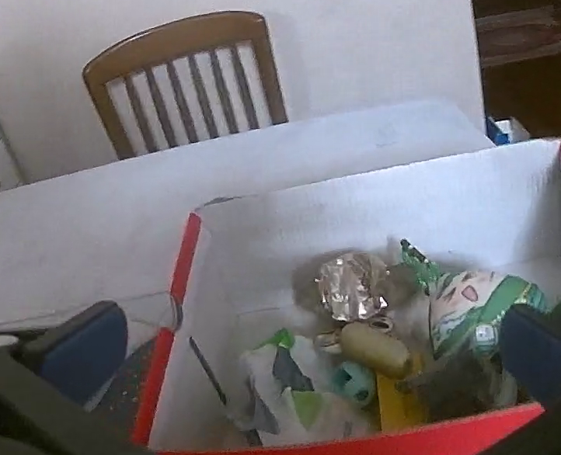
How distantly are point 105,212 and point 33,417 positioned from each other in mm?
650

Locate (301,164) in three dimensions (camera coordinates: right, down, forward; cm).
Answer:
(2.3, -7.2, 66.3)

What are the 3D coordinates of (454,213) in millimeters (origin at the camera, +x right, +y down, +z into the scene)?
(129, -10, 417)

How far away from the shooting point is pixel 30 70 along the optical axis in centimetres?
136.0

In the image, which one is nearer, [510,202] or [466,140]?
[510,202]

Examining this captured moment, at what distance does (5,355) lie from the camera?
84 mm

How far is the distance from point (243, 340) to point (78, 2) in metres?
1.139

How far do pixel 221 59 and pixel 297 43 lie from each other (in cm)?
19.6

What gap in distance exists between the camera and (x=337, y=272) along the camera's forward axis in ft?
1.301

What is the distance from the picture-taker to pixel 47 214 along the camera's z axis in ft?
2.369

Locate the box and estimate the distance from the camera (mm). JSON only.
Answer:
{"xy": [440, 200], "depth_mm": 412}

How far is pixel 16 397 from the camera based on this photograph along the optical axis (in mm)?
72

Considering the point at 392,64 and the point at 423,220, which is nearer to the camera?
the point at 423,220

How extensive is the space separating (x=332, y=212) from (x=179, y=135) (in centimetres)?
109.3

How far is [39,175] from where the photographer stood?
1528 millimetres

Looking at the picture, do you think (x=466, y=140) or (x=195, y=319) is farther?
(x=466, y=140)

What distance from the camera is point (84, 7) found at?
1285 millimetres

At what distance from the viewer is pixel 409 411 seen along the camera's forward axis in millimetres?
326
